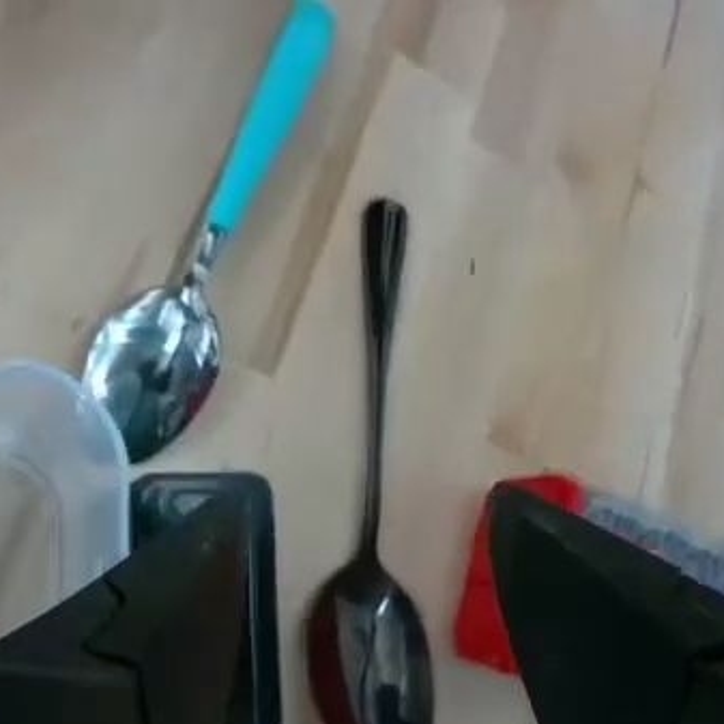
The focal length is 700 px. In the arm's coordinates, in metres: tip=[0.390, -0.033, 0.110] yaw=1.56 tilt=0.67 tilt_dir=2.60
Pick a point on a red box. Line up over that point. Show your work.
Red box: pixel (482, 617)
Where the gripper would land: (197, 532)
Error right in the image ≈ 0.093 m
Error up in the image ≈ -0.028 m
Image right, in the arm's axes = (cos(yaw), sin(yaw)) = (cos(1.56), sin(1.56)) = (0.011, 1.000)
Image up, in the arm's axes = (-sin(yaw), cos(yaw)) = (-1.000, 0.011)
Move = error right · image right + error up · image up = 0.093 · (0.011, 1.000) + (-0.028) · (-1.000, 0.011) = (0.029, 0.093) m
New position = tip + move = (0.390, -0.033) + (0.029, 0.093) = (0.419, 0.060) m
Length of the move = √(0.029² + 0.093²) = 0.097 m
Lined up before the move (within 0.02 m)? 0.097 ≥ 0.02, so no
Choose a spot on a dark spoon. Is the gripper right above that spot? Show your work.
Dark spoon: pixel (372, 626)
Where the gripper would land: (197, 532)
Error right in the image ≈ 0.051 m
Error up in the image ≈ -0.028 m
Image right, in the arm's axes = (cos(yaw), sin(yaw)) = (cos(1.56), sin(1.56)) = (0.011, 1.000)
Image up, in the arm's axes = (-sin(yaw), cos(yaw)) = (-1.000, 0.011)
Move = error right · image right + error up · image up = 0.051 · (0.011, 1.000) + (-0.028) · (-1.000, 0.011) = (0.029, 0.051) m
New position = tip + move = (0.390, -0.033) + (0.029, 0.051) = (0.419, 0.018) m
Length of the move = √(0.029² + 0.051²) = 0.059 m
Lined up (within 0.02 m)? 0.059 ≥ 0.02, so no
